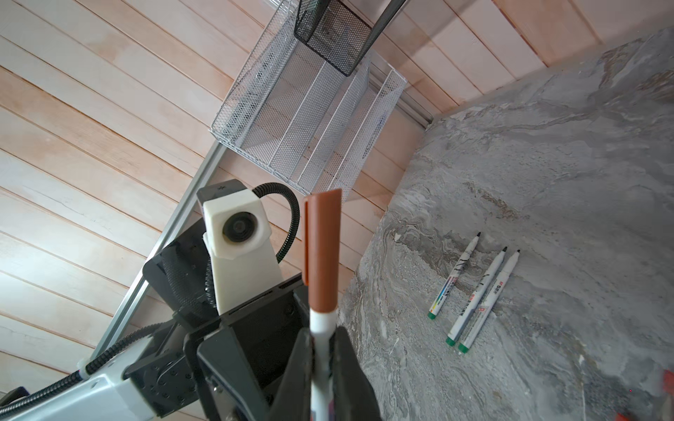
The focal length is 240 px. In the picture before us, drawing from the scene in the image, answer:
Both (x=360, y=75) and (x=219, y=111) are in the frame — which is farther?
(x=360, y=75)

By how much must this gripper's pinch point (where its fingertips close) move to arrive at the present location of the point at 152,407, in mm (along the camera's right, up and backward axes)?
(-154, -117, -116)

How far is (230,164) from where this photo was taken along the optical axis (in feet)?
1.907

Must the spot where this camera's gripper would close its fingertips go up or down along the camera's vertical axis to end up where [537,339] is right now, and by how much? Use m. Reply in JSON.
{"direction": "down", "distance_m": 0.071}

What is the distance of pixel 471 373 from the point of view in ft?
0.883

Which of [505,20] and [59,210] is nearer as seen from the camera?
[505,20]

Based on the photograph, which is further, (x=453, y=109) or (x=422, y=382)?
(x=453, y=109)

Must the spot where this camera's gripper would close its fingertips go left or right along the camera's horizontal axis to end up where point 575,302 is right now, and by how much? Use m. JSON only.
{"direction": "right", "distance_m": 0.238}

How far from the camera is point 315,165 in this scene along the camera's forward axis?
0.574 m

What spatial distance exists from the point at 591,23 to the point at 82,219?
978mm

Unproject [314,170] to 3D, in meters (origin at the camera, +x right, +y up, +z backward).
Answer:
(-0.023, 0.085, -0.574)

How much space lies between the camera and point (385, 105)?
54.7 cm

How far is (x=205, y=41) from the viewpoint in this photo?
0.558 m

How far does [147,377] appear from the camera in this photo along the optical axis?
0.203 meters

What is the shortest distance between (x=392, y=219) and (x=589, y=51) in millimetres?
397

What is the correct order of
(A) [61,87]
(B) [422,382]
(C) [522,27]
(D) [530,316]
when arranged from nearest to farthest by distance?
(D) [530,316]
(B) [422,382]
(C) [522,27]
(A) [61,87]

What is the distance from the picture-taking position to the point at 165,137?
550mm

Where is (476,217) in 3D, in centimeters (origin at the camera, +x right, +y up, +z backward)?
(23.8, -1.4, -36.4)

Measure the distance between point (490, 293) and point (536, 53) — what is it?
0.402 metres

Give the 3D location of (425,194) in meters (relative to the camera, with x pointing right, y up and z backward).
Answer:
(0.221, 0.027, -0.510)

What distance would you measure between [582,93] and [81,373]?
0.646m

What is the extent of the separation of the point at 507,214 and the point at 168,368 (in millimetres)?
424

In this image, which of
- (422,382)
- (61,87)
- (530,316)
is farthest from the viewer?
(61,87)

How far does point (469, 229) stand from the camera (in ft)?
1.198

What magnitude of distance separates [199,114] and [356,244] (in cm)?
50.8

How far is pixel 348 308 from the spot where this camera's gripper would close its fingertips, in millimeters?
502

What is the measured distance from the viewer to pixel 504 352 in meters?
0.252
